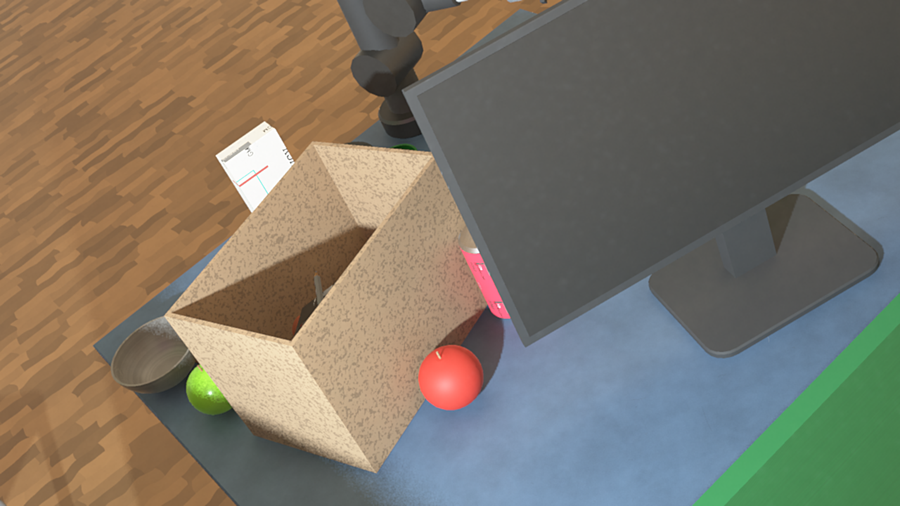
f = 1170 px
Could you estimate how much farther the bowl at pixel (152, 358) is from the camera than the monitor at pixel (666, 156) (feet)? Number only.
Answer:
1.4
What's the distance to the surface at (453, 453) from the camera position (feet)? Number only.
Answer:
4.3
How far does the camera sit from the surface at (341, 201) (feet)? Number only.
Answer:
5.0
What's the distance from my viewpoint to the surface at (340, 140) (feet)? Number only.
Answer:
11.5
